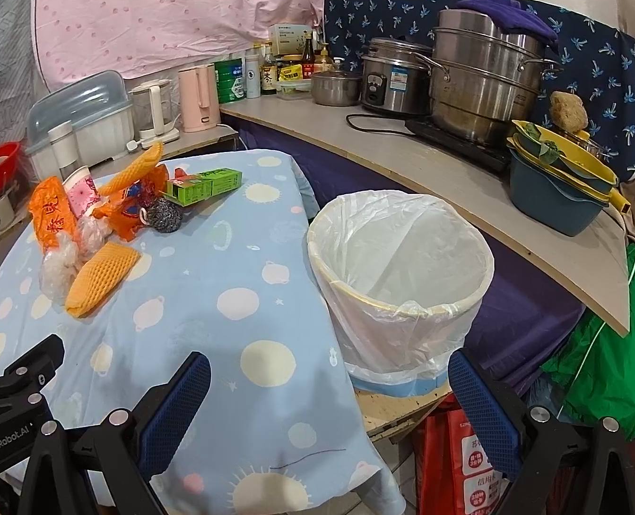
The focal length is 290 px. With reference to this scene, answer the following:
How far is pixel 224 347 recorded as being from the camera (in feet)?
0.904

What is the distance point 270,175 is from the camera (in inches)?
21.71

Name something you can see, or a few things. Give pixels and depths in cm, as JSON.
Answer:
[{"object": "red bag", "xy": [452, 465], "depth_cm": 53.8}, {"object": "curved counter", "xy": [424, 159], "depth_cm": 56.9}]

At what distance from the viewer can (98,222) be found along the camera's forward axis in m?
0.358

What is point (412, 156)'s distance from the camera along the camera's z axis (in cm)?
57.1

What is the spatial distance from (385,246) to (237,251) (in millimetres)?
239

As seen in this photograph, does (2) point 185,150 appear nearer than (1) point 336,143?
No

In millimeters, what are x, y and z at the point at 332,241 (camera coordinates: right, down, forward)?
(21, -22, 419)

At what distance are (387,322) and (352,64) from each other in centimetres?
132.3

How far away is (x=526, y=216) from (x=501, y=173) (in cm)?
18.8

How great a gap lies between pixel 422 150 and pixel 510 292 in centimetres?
36.7

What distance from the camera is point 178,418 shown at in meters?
0.078

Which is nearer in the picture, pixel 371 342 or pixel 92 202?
pixel 371 342

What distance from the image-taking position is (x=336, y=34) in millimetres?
1105

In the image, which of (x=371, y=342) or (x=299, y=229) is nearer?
(x=371, y=342)

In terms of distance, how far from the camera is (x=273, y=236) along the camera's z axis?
41.4 cm

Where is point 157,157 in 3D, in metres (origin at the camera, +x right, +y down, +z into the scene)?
(-0.232, -0.146, 0.363)

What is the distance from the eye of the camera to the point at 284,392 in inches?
9.73
